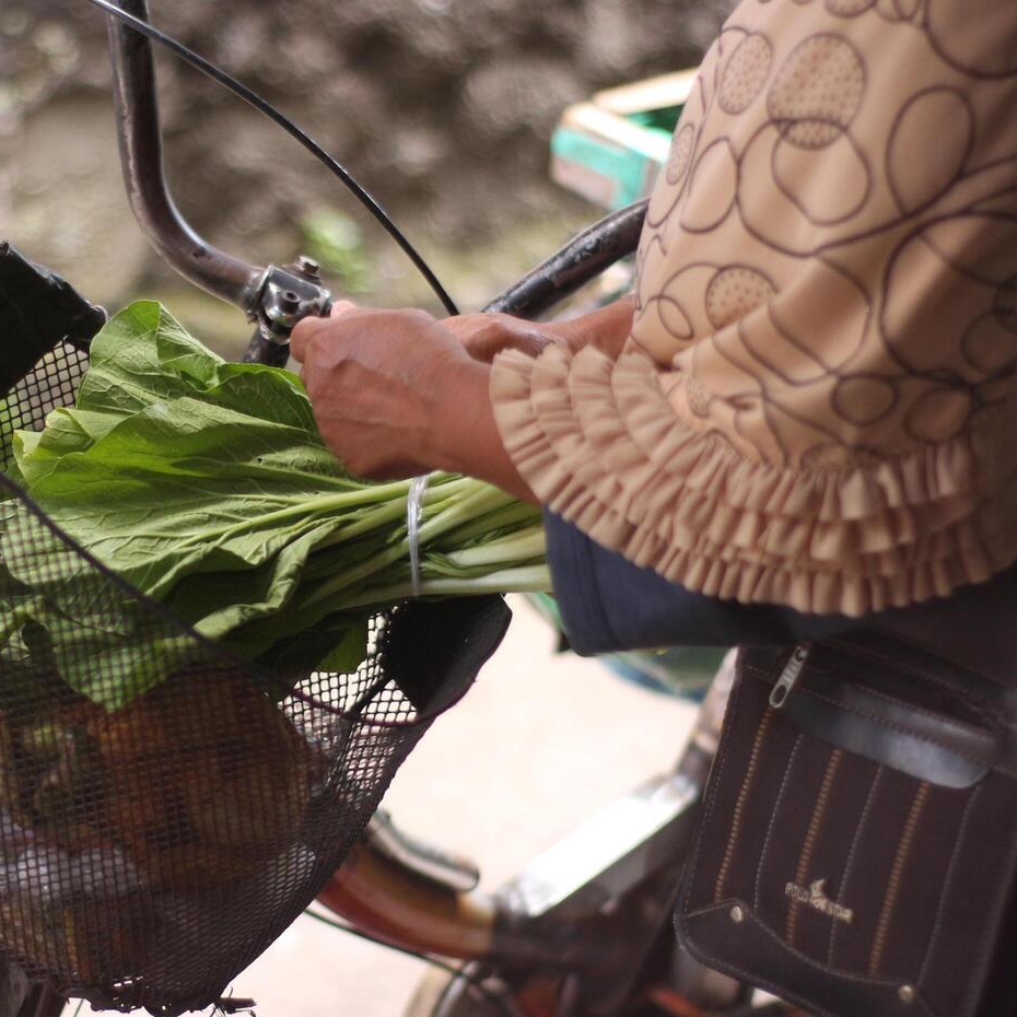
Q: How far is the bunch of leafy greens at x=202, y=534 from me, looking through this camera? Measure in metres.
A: roughly 0.99 m
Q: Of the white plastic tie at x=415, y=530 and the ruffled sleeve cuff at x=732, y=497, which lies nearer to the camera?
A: the ruffled sleeve cuff
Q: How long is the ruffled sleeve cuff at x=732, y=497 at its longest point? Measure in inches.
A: roughly 8 in
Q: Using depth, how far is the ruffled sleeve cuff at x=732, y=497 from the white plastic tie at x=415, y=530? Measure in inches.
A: roughly 7 in
